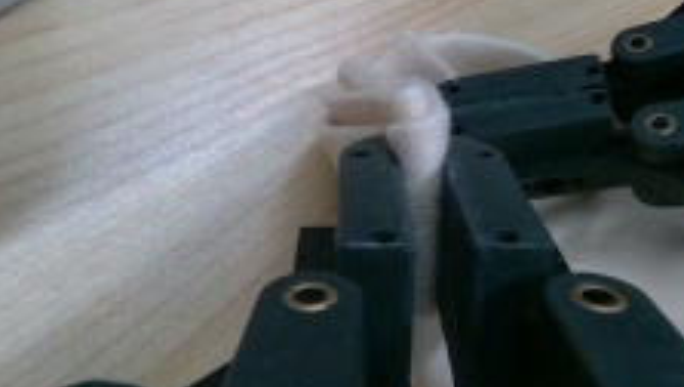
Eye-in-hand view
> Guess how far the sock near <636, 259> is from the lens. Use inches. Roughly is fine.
6in
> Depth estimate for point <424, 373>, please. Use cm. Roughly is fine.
10cm
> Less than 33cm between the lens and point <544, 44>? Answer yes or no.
Yes
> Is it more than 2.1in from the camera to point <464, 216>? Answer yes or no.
Yes
